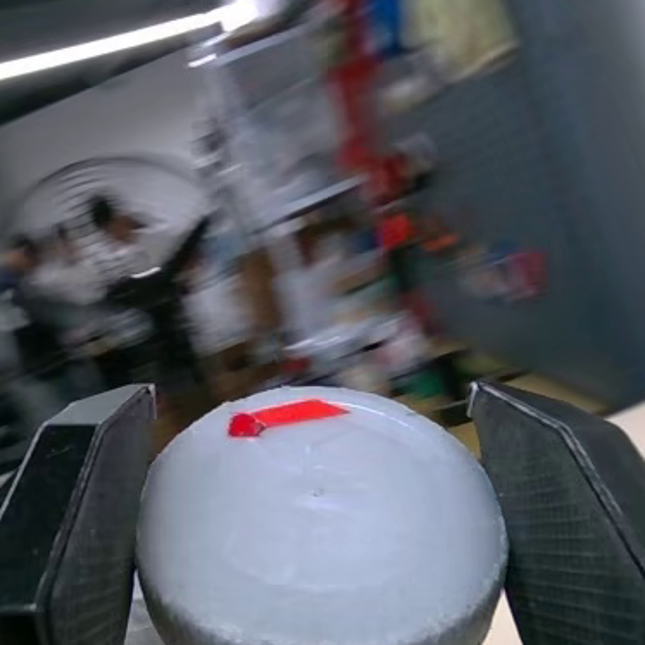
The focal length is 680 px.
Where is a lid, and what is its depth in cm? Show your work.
Pixel: (321, 545)
Edges: (137, 551), (507, 551)
Span in the image = 507 - 137 = 370 px
Physical span: about 4.4 cm
Depth = focal length * physical span / span in the image = 680 * 4.4 / 370 = 8.1 cm
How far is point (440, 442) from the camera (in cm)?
9.6
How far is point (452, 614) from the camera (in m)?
0.07
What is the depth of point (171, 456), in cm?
9.5
